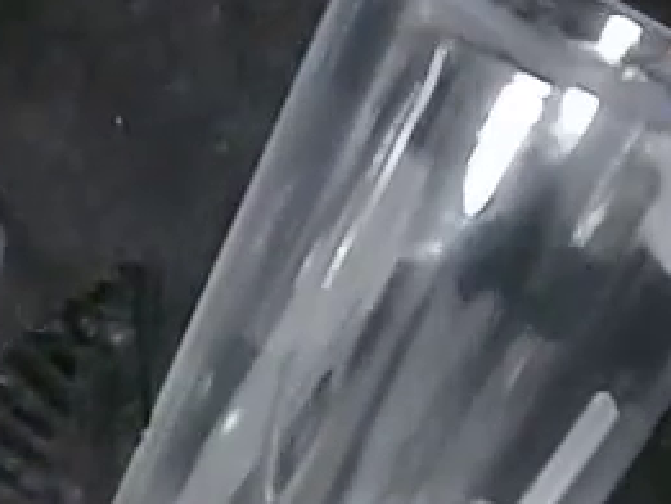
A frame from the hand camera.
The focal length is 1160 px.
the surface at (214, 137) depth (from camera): 5 inches.
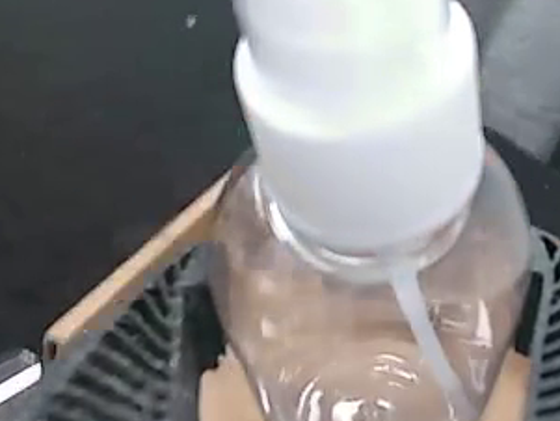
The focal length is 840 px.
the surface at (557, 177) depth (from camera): 18 inches.
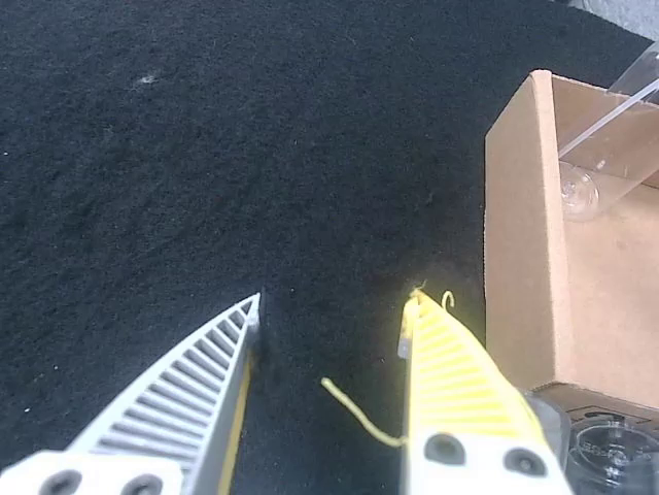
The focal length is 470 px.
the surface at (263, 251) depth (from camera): 9 inches.
